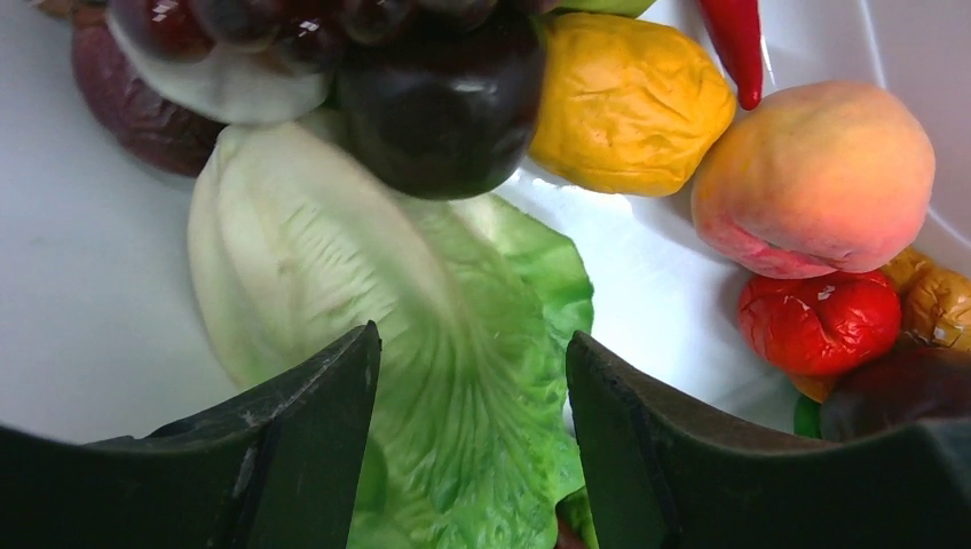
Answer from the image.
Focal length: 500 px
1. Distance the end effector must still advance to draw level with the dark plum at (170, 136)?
0.056 m
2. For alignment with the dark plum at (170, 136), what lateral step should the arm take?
0.098 m left
